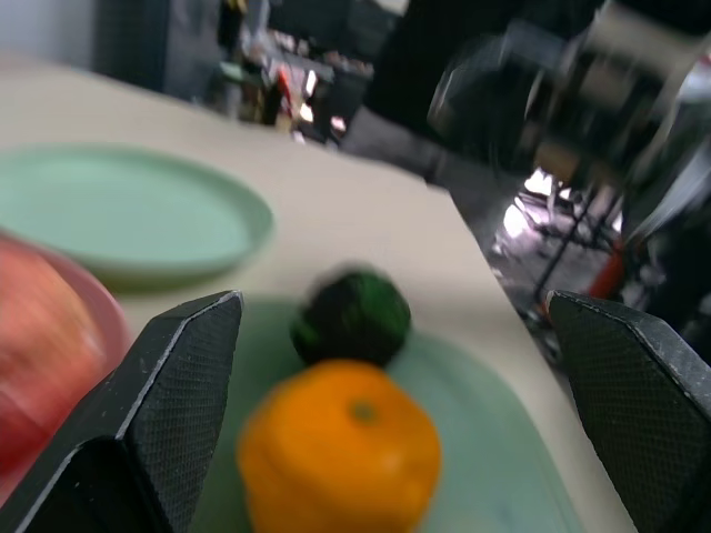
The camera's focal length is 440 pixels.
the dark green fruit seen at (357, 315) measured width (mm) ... 57
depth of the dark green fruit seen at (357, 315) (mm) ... 207
